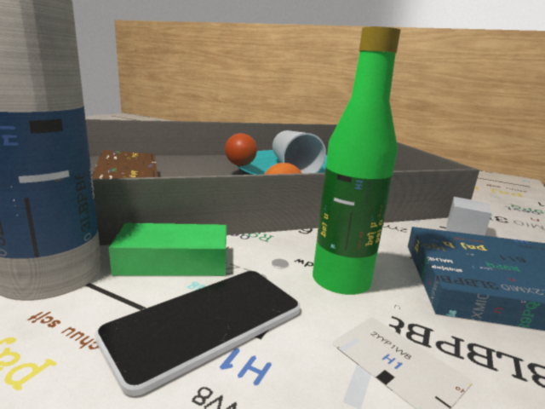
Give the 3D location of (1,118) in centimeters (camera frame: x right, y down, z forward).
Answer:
(-18.8, -5.9, 25.3)

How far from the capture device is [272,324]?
0.955 ft

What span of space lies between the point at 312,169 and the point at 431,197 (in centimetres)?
22.6

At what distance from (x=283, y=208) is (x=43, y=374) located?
294 millimetres

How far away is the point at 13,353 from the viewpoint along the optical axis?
252mm

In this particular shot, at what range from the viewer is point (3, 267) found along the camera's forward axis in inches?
11.58

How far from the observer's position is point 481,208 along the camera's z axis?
1.555 ft

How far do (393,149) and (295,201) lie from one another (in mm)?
175

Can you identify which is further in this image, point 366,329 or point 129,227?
point 129,227

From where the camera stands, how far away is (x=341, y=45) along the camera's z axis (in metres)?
0.92

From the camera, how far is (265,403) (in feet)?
0.75

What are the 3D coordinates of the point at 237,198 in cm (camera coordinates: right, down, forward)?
(-4.2, -0.7, 43.3)

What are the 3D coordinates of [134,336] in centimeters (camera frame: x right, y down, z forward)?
(-9.9, 9.6, 26.3)

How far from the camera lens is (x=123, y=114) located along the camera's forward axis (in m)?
1.28

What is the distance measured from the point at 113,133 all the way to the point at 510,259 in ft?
2.27

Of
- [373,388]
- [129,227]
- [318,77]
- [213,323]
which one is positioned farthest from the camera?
[318,77]

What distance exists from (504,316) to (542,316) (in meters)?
0.03

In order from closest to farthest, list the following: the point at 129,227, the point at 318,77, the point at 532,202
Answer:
the point at 129,227
the point at 532,202
the point at 318,77

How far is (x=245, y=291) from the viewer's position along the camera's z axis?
1.065ft

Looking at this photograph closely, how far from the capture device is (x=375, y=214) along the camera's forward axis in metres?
0.32

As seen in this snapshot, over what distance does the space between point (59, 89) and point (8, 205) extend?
0.10 metres

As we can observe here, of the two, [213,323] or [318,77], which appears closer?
[213,323]
